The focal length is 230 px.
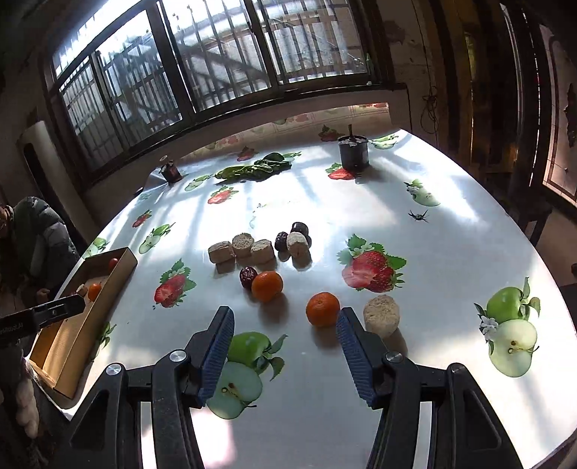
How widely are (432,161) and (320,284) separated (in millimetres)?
312

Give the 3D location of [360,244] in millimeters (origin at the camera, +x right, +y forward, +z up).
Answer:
(88, 271, -11)

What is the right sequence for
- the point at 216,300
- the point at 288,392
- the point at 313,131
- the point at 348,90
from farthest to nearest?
the point at 348,90 → the point at 313,131 → the point at 216,300 → the point at 288,392

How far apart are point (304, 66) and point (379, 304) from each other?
1433mm

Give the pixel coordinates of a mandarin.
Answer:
[267, 287]

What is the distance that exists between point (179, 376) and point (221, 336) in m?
0.032

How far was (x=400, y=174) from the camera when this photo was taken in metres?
0.385

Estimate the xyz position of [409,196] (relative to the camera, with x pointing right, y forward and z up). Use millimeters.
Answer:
(190, 324, 62)

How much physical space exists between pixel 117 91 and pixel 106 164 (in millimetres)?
699

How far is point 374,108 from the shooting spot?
58.0 cm

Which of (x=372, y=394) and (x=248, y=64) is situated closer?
(x=372, y=394)

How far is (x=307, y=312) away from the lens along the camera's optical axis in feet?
0.645

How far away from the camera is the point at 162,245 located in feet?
1.290

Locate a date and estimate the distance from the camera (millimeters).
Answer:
(247,276), 250 millimeters

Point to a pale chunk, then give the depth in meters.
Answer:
(382,315), 0.162 meters

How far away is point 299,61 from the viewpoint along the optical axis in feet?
3.605

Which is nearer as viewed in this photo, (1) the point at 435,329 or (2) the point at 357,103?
(1) the point at 435,329

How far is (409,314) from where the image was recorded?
0.183 meters

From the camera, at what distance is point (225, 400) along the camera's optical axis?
158 mm

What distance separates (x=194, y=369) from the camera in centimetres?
6.8
